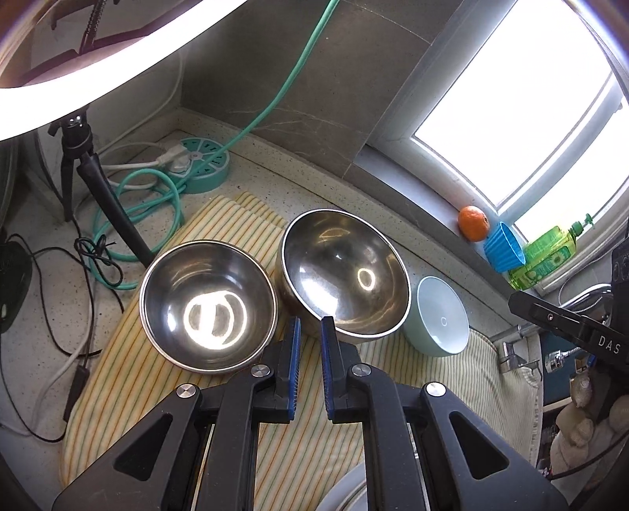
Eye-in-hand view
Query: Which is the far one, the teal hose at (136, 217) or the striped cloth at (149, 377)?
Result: the teal hose
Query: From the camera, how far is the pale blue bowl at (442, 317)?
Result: about 30.0 centimetres
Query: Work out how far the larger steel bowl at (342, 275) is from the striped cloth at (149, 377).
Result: about 22.6 centimetres
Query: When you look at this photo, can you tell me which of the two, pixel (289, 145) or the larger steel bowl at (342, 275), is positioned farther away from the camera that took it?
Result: pixel (289, 145)
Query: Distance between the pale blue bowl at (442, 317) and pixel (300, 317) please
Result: about 22.4 centimetres
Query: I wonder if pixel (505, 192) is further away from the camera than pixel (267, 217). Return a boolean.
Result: true
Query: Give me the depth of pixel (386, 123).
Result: about 39.8 centimetres
